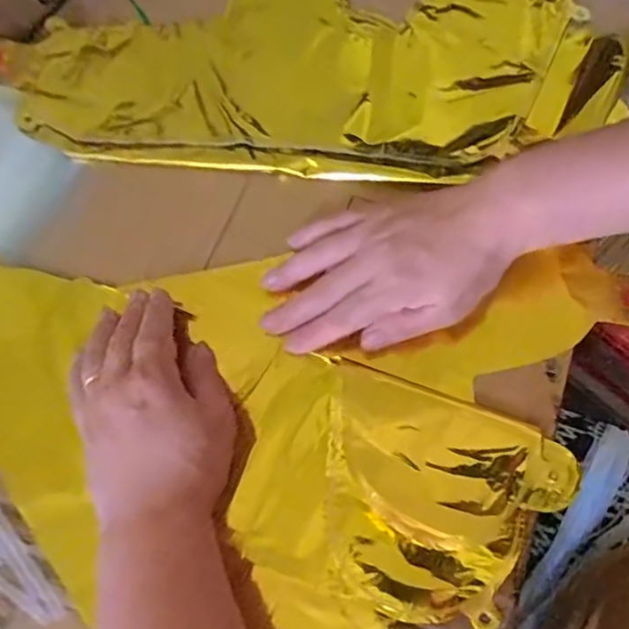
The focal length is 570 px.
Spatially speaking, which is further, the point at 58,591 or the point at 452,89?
the point at 452,89

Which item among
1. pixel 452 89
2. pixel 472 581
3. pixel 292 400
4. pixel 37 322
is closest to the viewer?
pixel 472 581

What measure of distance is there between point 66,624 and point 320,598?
0.137m

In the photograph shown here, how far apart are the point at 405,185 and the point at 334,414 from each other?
16.9 centimetres

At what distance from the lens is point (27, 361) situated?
0.390m

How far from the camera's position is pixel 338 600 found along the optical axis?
0.987 feet

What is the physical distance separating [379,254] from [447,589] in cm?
19.2

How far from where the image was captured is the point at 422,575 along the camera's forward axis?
0.971 ft

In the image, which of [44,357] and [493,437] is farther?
[44,357]

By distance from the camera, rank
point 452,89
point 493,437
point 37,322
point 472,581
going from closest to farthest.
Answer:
point 472,581, point 493,437, point 37,322, point 452,89

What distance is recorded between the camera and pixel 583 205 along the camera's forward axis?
1.035 ft

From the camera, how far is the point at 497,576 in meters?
0.287

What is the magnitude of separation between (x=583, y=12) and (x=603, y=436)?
1.236 ft

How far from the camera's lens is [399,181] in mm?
402

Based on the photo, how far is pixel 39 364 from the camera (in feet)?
1.282

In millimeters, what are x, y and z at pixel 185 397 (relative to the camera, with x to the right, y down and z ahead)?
(-69, 47, 329)

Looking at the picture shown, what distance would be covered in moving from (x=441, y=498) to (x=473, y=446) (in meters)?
0.038

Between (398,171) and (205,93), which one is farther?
(205,93)

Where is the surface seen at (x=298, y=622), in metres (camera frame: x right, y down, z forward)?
(-0.008, 0.167, 0.299)

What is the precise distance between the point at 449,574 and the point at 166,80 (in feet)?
1.351

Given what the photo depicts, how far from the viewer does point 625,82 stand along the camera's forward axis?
415mm

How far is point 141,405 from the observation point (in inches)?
12.53

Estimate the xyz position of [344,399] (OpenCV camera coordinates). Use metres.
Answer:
(0.020, 0.052, 0.344)
